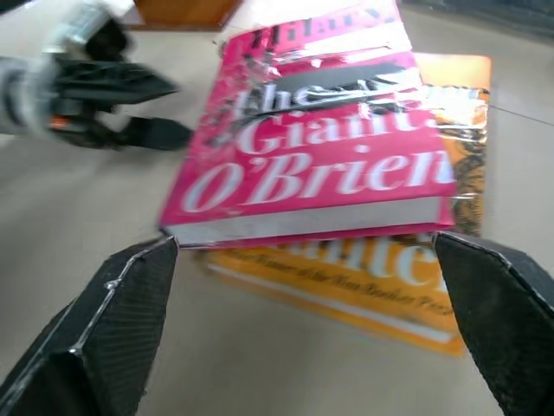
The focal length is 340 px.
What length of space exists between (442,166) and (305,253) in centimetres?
8.1

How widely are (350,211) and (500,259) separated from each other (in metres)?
0.08

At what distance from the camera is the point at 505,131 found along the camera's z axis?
238mm

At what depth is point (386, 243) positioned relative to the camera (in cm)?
17.8

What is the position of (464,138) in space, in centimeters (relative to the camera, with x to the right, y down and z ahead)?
(11.5, -4.2, 20.3)

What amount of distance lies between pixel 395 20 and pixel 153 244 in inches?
8.98

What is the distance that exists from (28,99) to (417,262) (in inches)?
10.97

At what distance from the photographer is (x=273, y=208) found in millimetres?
162

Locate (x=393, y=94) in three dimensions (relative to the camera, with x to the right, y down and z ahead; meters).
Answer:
(0.066, -0.062, 0.186)

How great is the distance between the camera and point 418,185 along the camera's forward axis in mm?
146

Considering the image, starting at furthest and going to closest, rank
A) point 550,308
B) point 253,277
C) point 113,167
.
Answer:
point 113,167 → point 253,277 → point 550,308

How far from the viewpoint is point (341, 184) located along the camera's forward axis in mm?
159

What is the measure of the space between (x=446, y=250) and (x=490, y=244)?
0.01 meters

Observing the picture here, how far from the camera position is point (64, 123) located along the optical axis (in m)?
0.25

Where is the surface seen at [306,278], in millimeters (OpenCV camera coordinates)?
(19, 38, 186)

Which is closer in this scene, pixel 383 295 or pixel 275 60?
pixel 383 295

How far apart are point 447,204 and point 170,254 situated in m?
0.12

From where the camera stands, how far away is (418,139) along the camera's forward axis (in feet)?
0.53

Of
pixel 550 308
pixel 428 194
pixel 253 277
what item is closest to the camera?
pixel 550 308

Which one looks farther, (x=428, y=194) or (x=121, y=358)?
(x=428, y=194)

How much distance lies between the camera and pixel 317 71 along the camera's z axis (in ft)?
0.71

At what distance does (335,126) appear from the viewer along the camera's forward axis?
0.600ft

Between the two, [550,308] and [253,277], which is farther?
[253,277]
